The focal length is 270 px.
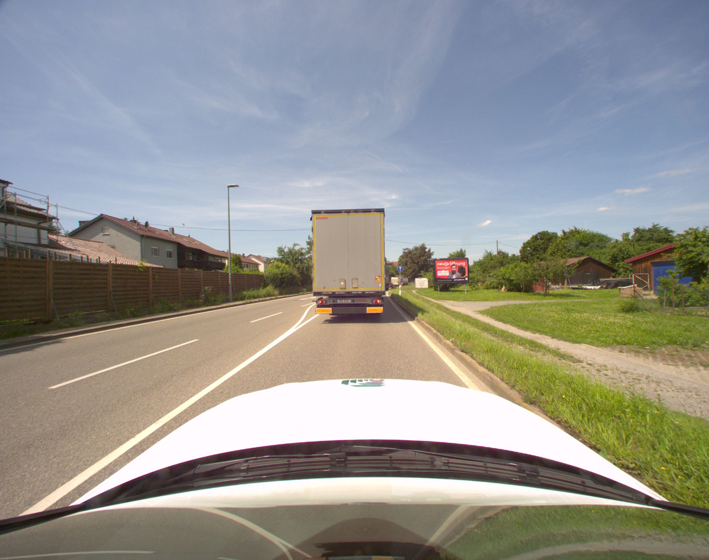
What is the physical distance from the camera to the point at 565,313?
12.2 m

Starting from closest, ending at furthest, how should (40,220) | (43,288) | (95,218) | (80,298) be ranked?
(43,288) < (80,298) < (40,220) < (95,218)

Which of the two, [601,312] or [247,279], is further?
[247,279]

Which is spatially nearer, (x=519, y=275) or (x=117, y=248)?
(x=519, y=275)

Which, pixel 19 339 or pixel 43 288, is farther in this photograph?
pixel 43 288

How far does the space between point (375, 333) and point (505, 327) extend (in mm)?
5384

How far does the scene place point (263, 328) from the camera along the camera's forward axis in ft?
28.3

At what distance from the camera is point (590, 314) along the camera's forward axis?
11.9m

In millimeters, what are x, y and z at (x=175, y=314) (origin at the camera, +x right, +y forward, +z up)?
(-8230, 11864, -1571)

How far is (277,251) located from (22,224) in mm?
20603

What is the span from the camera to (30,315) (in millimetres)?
7798

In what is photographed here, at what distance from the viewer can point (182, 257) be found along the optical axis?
39.8m

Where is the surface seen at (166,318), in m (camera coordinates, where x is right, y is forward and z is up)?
(-7.97, 10.94, -1.63)

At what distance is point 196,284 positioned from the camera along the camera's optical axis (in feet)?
50.7

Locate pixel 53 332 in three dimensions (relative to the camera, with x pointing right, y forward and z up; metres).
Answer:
(-9.02, 7.81, -1.58)

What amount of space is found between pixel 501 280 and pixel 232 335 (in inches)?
1414

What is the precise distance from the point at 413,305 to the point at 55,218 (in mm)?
28821

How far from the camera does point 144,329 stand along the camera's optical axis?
874 centimetres

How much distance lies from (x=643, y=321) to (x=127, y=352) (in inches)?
625

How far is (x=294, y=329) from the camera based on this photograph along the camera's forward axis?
27.6 ft

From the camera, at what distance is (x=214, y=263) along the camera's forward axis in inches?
1791

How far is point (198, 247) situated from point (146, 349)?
144ft

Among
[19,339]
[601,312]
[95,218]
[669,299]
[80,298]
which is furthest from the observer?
[95,218]
